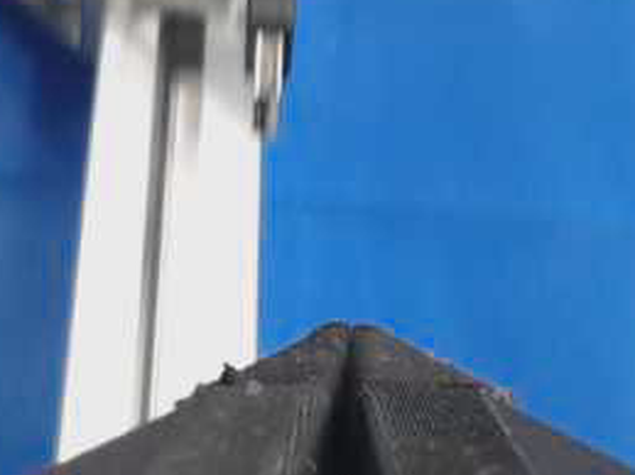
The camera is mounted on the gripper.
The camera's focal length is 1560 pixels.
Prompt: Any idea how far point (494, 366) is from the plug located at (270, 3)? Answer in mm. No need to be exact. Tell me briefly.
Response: Straight-line distance, point (494, 366) to the plug located at (270, 3): 80 millimeters.

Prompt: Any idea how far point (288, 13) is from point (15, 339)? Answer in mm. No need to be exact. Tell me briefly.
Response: Straight-line distance, point (288, 13) to point (15, 339): 75 millimeters.

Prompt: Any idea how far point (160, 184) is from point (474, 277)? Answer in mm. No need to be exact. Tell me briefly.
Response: Straight-line distance, point (160, 184) to point (474, 277): 64 millimeters.

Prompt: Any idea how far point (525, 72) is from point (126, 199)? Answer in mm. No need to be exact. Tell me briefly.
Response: Straight-line distance, point (525, 72) to point (126, 199): 108 millimeters.

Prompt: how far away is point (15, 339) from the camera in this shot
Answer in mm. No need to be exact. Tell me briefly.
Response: Seen from the camera, point (15, 339) lies at a depth of 271 millimeters.

